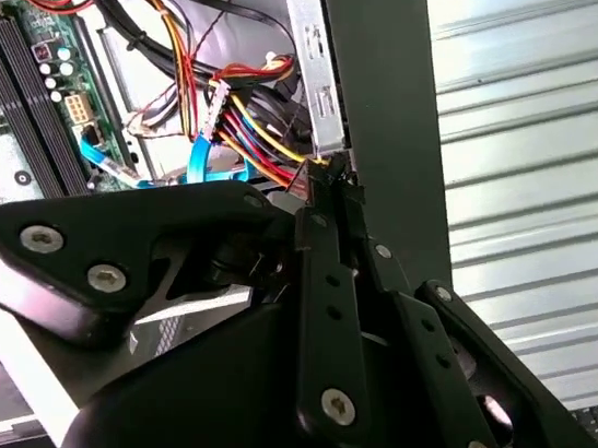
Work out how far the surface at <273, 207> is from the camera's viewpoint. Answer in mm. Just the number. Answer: 119
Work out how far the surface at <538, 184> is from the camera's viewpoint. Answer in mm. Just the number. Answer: 371
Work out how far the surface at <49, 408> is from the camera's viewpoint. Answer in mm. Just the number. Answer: 64
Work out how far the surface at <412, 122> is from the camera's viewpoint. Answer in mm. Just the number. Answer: 170
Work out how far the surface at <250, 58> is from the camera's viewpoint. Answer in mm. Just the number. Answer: 313
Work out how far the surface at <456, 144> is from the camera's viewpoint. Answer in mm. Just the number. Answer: 354
